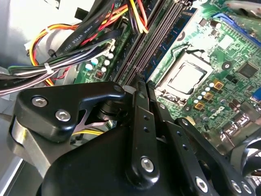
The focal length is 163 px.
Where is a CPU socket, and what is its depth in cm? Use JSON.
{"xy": [185, 78], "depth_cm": 19.6}
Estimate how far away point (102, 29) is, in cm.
11.5
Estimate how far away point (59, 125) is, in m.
0.066
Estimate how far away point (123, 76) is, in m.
0.192
